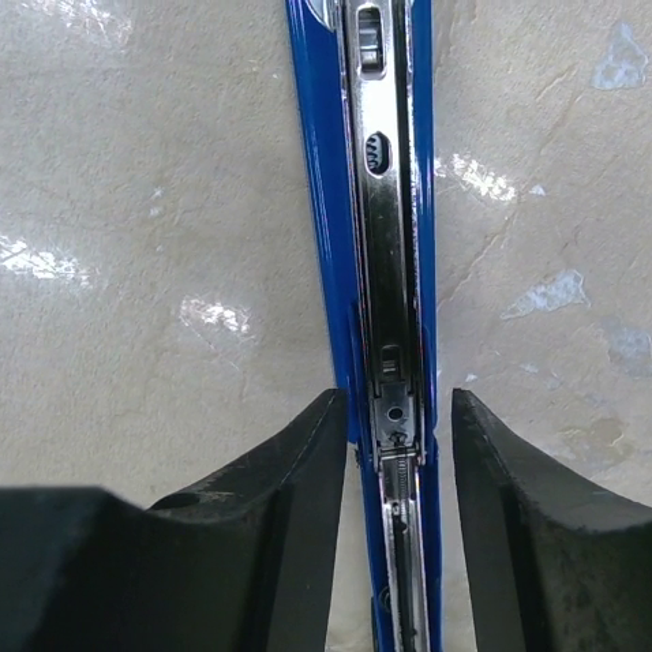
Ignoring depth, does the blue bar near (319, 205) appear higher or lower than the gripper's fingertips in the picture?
Higher
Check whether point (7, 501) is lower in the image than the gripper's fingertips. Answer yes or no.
Yes
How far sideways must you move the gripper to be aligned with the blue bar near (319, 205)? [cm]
Left: 2.2 centimeters
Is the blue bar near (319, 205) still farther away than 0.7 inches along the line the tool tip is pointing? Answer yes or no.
Yes
